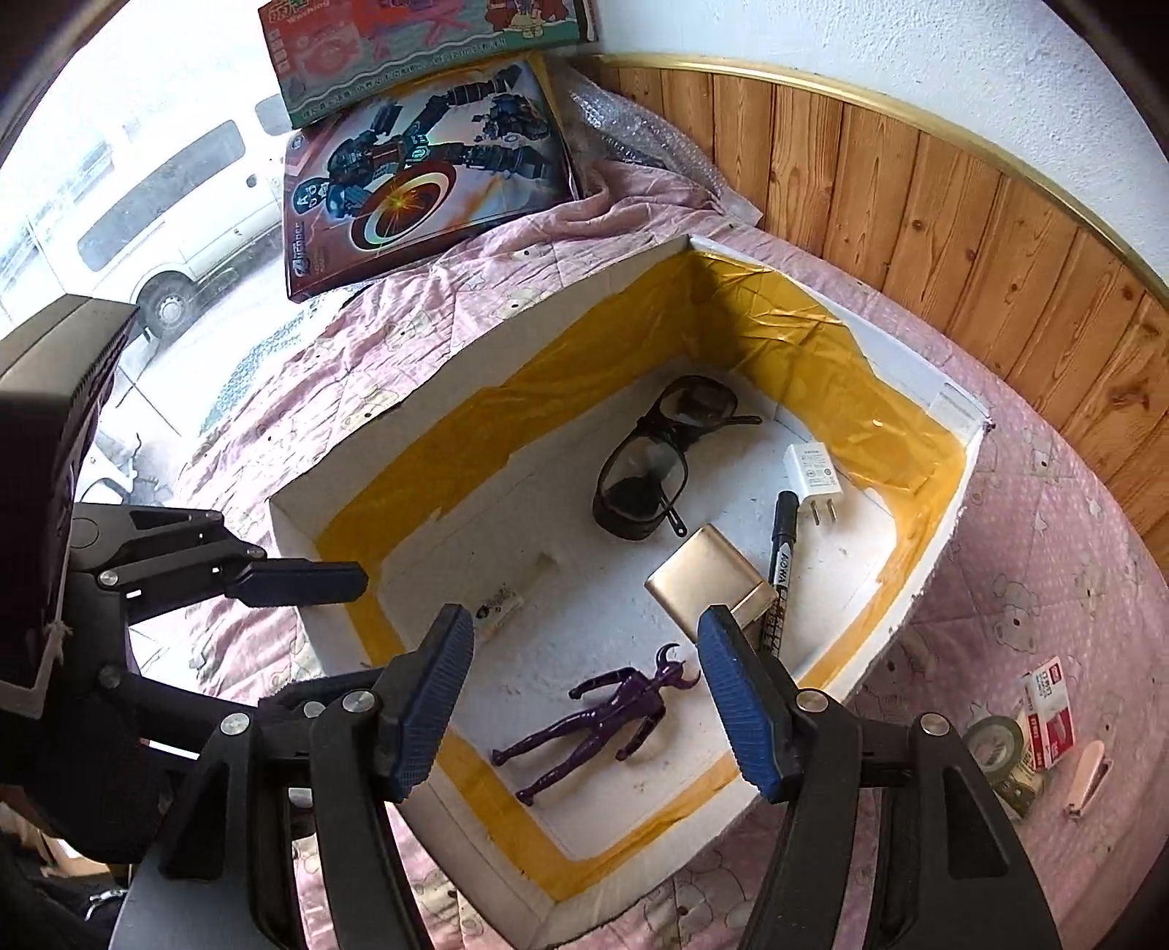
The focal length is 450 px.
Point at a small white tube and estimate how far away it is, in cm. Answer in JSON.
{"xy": [503, 602], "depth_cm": 26.0}
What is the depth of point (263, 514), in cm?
33.3
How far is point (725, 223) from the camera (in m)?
0.484
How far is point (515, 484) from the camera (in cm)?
31.2
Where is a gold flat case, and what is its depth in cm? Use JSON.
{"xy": [704, 581], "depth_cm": 21.0}
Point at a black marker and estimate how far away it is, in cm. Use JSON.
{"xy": [779, 563], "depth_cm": 24.7}
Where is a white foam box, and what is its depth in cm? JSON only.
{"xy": [448, 392], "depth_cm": 22.7}
